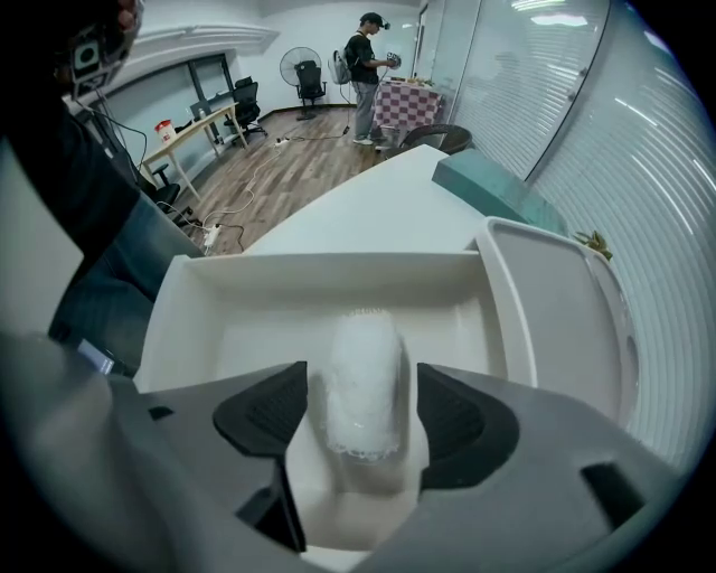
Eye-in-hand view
> Who's closer to the camera, the point at (313, 166) or the counter located at (369, 218)?
The counter located at (369, 218) is closest.
> Work out which of the point at (251, 151) and the point at (432, 228) is closer to the camera.
The point at (432, 228), by the look of it.
> What's the z-distance of the point at (220, 165) from the camera?
The camera is 1.86 m from the point at (220, 165).
> Checking: how far is the point at (369, 199) from my camera right now?
Around 0.21 m.
> Tell me which of the point at (271, 203) and the point at (329, 155) sits nearer to the lens.
That would be the point at (271, 203).
